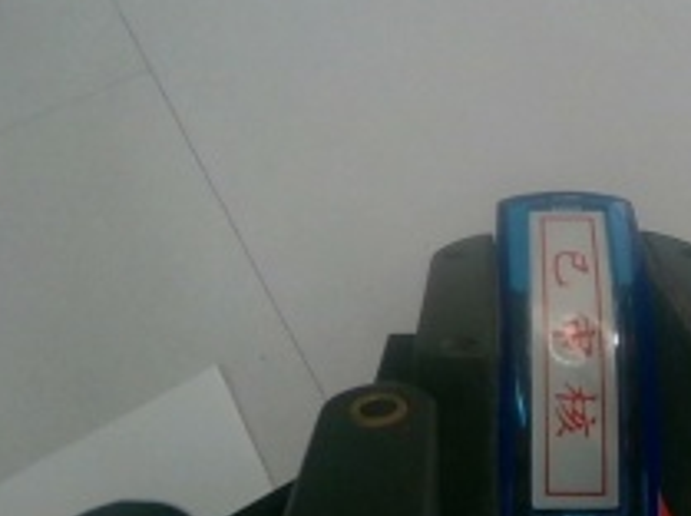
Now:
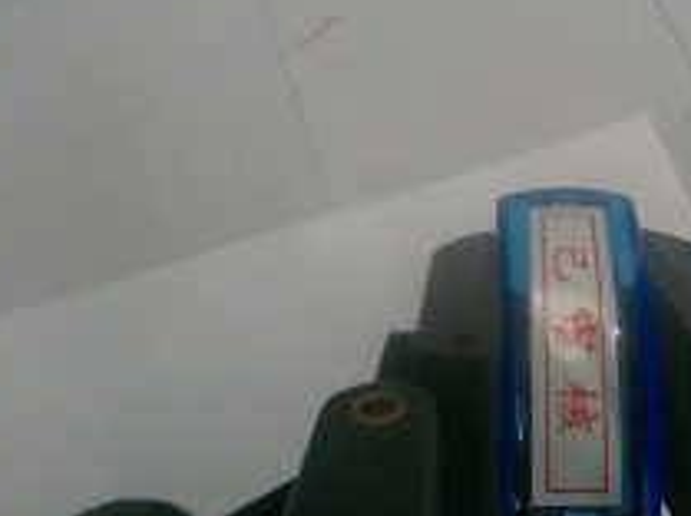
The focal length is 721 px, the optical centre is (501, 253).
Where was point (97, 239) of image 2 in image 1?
out of view
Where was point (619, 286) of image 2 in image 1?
moved
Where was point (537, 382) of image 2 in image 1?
moved
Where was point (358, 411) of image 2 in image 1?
on the gripper
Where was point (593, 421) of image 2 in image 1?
moved
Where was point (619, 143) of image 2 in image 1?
[191, 401]
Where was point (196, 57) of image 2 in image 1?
out of view
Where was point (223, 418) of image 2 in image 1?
out of view
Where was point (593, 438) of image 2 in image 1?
moved
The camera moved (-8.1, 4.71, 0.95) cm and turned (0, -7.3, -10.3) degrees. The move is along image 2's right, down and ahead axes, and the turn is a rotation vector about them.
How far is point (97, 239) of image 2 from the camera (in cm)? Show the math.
In image 1: out of view, so can't triangulate
Estimated depth: about 15.3 cm
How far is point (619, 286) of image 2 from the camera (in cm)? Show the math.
In image 1: it moved, so can't triangulate
Estimated depth: about 8.9 cm
